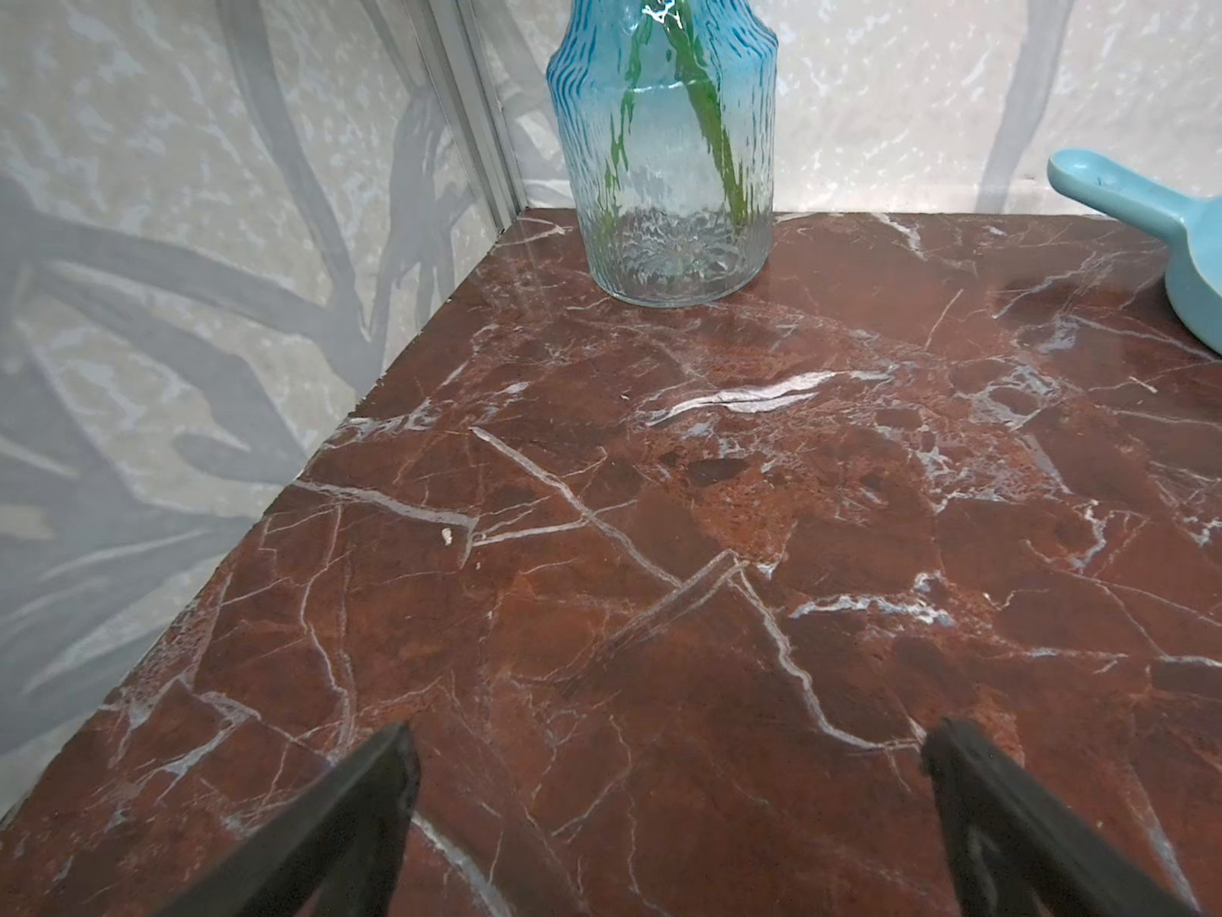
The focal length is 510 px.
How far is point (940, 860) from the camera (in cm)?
13.9
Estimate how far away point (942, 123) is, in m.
0.353
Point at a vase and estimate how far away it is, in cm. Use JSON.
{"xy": [663, 71], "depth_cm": 25.3}
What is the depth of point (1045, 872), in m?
0.065
